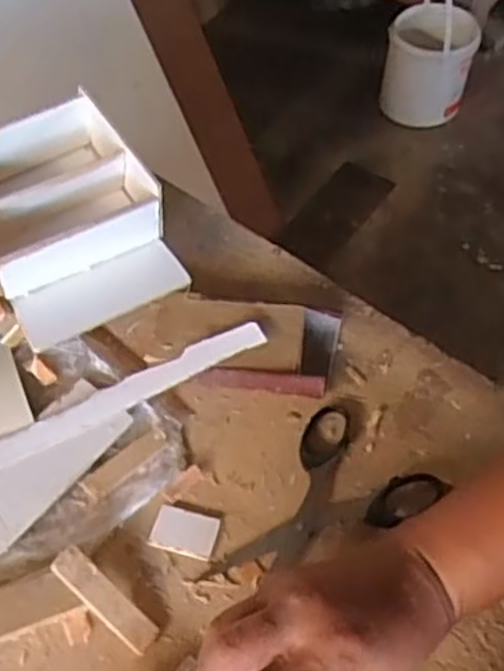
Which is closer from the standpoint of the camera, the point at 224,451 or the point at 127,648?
the point at 127,648

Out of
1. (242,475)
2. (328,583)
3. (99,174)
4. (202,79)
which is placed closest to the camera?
(328,583)

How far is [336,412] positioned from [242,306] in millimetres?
100

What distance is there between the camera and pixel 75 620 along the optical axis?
416 millimetres

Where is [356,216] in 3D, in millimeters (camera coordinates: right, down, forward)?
(234, -269, 1821)

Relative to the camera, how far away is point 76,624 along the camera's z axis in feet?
1.36

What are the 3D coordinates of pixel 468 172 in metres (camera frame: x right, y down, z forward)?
(0.517, -0.390, 1.961)

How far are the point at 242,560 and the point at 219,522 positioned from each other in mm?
27

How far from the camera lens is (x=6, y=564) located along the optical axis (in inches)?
16.93

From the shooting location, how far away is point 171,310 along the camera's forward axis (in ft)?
1.75

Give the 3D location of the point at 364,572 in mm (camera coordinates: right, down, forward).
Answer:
(56, 119, 386)

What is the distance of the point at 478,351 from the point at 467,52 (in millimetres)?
791

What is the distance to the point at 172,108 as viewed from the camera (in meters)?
1.30

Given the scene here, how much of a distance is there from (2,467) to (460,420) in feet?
0.97

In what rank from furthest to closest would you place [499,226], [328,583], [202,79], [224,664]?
[499,226], [202,79], [328,583], [224,664]

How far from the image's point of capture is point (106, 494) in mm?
464

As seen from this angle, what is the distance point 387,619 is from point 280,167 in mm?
1805

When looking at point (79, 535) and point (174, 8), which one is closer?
point (79, 535)

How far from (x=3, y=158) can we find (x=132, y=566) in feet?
1.03

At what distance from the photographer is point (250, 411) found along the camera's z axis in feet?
1.67

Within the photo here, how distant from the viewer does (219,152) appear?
66.63 inches

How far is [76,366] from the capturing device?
1.695ft
